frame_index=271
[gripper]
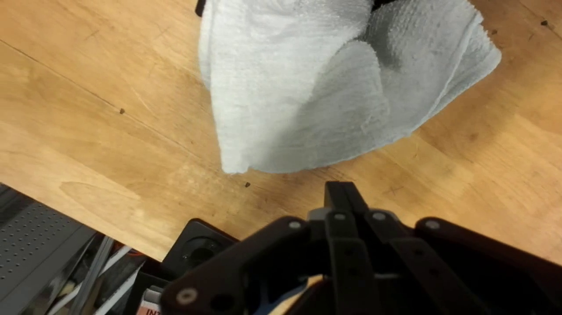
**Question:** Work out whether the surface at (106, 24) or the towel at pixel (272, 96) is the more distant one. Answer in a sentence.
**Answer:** Of the surface at (106, 24) and the towel at pixel (272, 96), the camera is farther from the surface at (106, 24).

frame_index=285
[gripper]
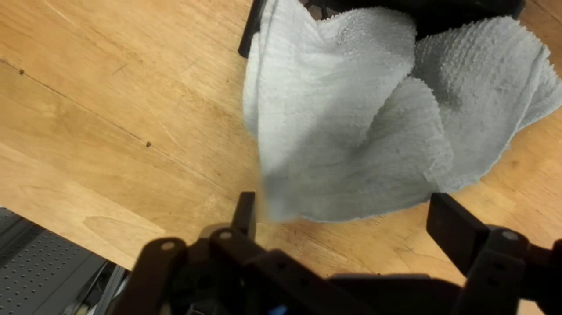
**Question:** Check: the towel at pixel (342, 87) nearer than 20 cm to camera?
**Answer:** Yep.

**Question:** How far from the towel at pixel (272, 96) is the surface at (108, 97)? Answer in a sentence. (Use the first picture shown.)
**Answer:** The 3D distance between the surface at (108, 97) and the towel at pixel (272, 96) comes to 23.5 cm.

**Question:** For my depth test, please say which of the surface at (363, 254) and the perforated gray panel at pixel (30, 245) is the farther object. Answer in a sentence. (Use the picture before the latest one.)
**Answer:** Comparing how far the surface at (363, 254) and the perforated gray panel at pixel (30, 245) are from the camera, the farther is the perforated gray panel at pixel (30, 245).

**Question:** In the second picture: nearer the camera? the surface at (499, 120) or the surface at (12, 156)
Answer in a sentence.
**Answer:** In the depth comparison of the surface at (499, 120) and the surface at (12, 156), the closer one is the surface at (499, 120).

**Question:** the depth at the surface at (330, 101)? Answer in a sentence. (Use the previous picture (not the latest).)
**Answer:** The surface at (330, 101) sits 17.5 cm from the camera.

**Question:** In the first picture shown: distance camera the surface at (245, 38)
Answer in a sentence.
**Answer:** The distance between the camera and the surface at (245, 38) comes out to 16.8 cm.

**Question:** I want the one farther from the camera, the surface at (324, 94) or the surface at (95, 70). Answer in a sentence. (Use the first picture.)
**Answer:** Of the surface at (324, 94) and the surface at (95, 70), the camera is farther from the surface at (95, 70).

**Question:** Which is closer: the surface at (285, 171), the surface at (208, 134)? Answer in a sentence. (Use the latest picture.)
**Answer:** Of the surface at (285, 171) and the surface at (208, 134), the lower depth value goes to the surface at (285, 171).

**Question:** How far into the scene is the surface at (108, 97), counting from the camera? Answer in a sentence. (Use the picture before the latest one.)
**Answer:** The z-distance from the camera to the surface at (108, 97) is 33.1 cm.

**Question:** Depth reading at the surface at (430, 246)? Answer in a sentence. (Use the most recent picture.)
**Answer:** From where the picture was taken, the surface at (430, 246) is about 36.1 cm away.

